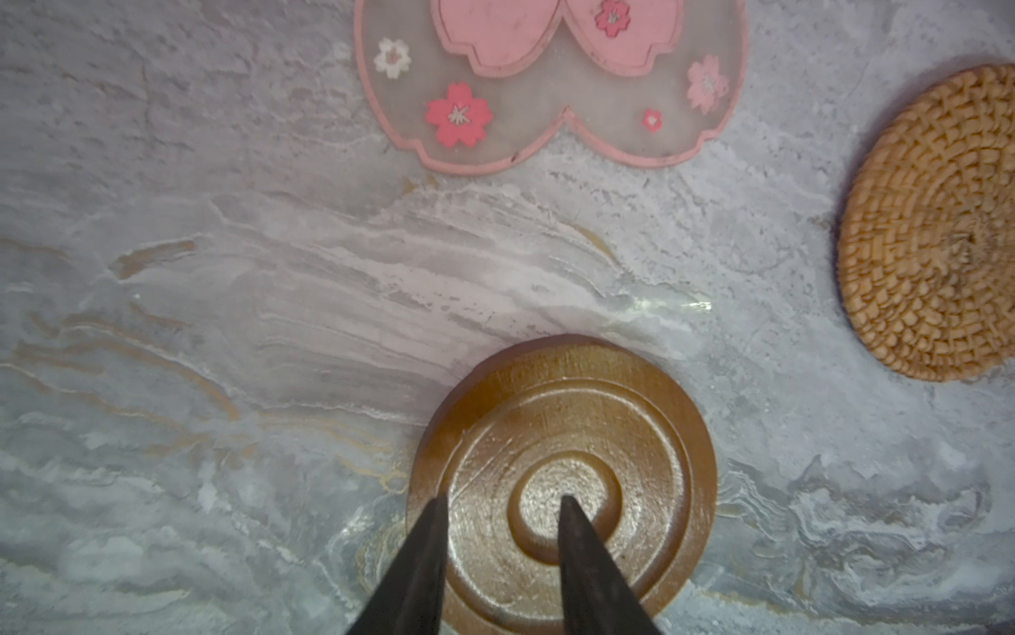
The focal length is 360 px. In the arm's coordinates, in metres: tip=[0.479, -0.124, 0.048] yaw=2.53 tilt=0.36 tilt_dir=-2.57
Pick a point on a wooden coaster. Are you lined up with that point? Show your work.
Wooden coaster: at (565, 417)
Where the gripper would land: (494, 464)
Error right in the image ≈ 0.024 m
Error up in the image ≈ 0.014 m
Image right, in the arm's axes = (cos(yaw), sin(yaw)) = (cos(2.53), sin(2.53)) = (-0.819, 0.574)
Image up, in the arm's axes = (-sin(yaw), cos(yaw)) = (-0.574, -0.819)
Move = error right * image right + error up * image up = 0.024 * (-0.819, 0.574) + 0.014 * (-0.574, -0.819) = (-0.028, 0.002) m
Goal = tip + move = (0.479, -0.124) + (-0.028, 0.002) = (0.451, -0.122) m
Distance to move = sqrt((-0.028)^2 + 0.002^2) = 0.028 m
Lined up (within 0.02 m)? 0.028 >= 0.02, so no
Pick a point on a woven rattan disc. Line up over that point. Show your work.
Woven rattan disc: at (917, 166)
Where the gripper would land: (494, 464)
Error right in the image ≈ 0.150 m
Error up in the image ≈ 0.093 m
Image right, in the arm's axes = (cos(yaw), sin(yaw)) = (cos(2.53), sin(2.53)) = (-0.819, 0.574)
Image up, in the arm's axes = (-sin(yaw), cos(yaw)) = (-0.574, -0.819)
Move = error right * image right + error up * image up = 0.150 * (-0.819, 0.574) + 0.093 * (-0.574, -0.819) = (-0.176, 0.010) m
Goal = tip + move = (0.479, -0.124) + (-0.176, 0.010) = (0.303, -0.114) m
Distance to move = sqrt((-0.176)^2 + 0.010^2) = 0.176 m
Lined up before moving (within 0.02 m)? 0.176 >= 0.02, so no
